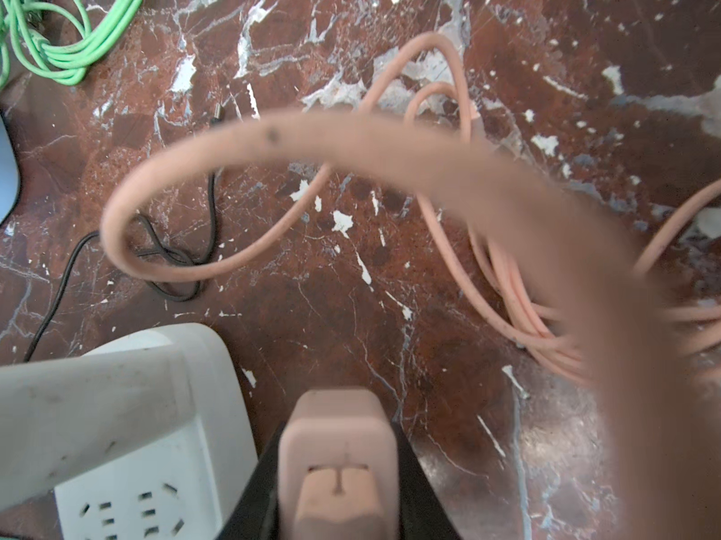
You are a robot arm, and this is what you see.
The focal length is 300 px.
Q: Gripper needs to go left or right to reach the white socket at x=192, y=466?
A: Left.
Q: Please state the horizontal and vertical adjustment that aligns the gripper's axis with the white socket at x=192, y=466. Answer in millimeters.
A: 58 mm to the left, then 32 mm down.
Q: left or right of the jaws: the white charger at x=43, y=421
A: Left.
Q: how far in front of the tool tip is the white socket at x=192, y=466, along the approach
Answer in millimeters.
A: 14 mm.
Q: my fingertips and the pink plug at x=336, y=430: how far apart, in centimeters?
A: 3.5 cm.
